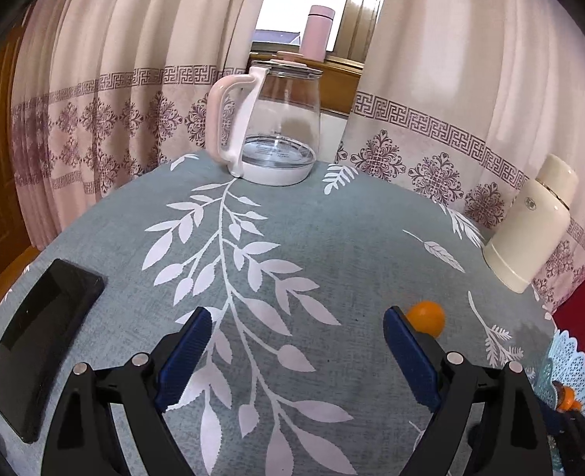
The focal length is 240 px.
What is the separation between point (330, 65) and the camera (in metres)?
0.478

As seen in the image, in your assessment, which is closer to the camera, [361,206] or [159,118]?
[361,206]

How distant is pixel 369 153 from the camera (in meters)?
0.481

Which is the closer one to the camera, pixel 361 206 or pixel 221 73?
pixel 361 206

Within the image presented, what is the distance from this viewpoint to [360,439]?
111 millimetres

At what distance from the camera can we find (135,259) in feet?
0.609

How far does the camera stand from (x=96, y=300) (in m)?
0.143

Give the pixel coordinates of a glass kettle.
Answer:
(277, 123)

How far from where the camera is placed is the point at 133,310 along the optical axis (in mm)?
149

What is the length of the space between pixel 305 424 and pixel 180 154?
0.618 meters

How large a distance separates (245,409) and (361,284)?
15.6cm

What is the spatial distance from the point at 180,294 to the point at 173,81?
0.546 m

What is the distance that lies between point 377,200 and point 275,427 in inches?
14.11

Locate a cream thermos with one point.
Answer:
(531, 228)

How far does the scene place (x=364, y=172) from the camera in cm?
47.5

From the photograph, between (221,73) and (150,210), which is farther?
(221,73)

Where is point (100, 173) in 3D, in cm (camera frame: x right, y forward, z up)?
(-60.3, 55.1, 20.9)

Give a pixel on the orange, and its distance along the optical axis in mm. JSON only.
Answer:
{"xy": [428, 316], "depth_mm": 171}

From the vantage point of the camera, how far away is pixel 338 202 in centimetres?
34.9

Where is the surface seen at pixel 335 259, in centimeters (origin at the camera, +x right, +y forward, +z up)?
(4.5, 24.7, -2.3)
